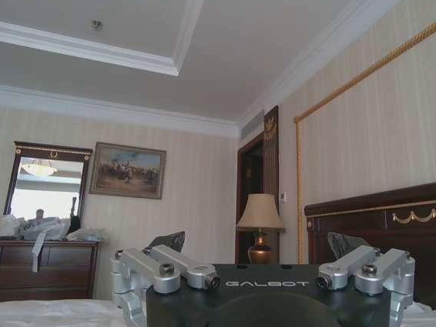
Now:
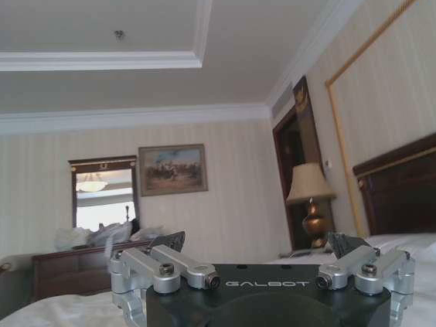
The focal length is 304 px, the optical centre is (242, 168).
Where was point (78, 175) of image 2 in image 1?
[23, 159]
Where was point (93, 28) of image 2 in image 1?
[70, 12]
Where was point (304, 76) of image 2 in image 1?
[277, 106]
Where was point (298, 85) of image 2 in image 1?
[269, 113]
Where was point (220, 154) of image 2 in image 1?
[181, 165]
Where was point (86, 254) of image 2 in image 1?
[11, 247]
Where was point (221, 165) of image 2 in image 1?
[180, 175]
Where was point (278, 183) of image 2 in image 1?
[234, 204]
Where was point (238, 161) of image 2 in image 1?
[198, 175]
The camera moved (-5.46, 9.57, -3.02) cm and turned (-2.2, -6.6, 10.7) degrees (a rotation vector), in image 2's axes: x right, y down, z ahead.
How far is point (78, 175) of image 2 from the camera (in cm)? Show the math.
In image 1: (23, 159)
Lens distortion: small
Corrected for the turn = (23, 159) rotated by (2.2, 6.6, -10.7) degrees = (73, 183)
Shift in y = 183 - 175 = 8 px, too small to triangulate
Depth: about 346.4 cm
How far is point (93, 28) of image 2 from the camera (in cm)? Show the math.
In image 1: (70, 12)
Lens distortion: small
Corrected for the turn = (70, 12) rotated by (2.2, 6.6, -10.7) degrees = (86, 37)
Shift in y = 37 - 28 = 9 px, too small to triangulate
Depth: about 247.6 cm
